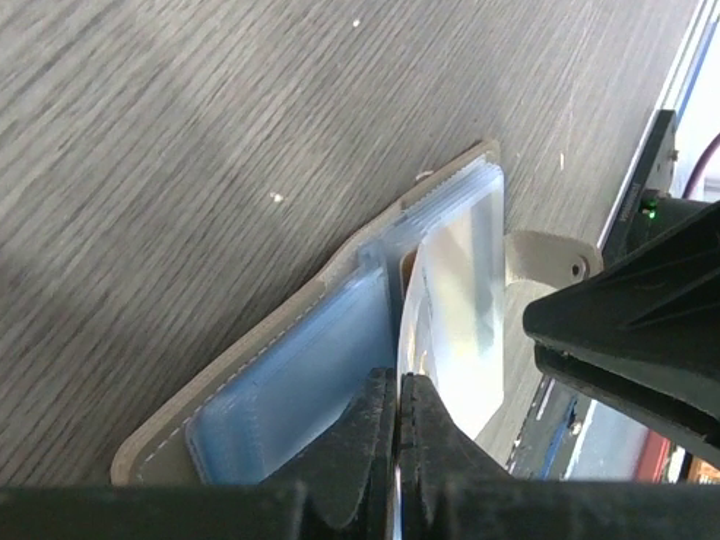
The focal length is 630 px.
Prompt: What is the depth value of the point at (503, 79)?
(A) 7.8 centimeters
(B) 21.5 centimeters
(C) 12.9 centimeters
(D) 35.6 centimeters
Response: (B) 21.5 centimeters

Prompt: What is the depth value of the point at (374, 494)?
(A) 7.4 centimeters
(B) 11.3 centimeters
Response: (A) 7.4 centimeters

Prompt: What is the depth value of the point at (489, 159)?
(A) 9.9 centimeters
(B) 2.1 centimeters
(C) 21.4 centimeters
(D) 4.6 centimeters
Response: (C) 21.4 centimeters

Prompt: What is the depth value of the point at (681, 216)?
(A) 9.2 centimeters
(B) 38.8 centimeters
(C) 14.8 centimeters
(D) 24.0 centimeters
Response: (B) 38.8 centimeters

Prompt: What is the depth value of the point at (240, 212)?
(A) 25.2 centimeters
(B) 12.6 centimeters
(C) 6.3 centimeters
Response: (B) 12.6 centimeters

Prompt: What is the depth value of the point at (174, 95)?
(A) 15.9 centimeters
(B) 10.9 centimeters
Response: (B) 10.9 centimeters

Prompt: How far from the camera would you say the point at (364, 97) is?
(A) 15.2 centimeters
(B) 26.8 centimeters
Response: (A) 15.2 centimeters

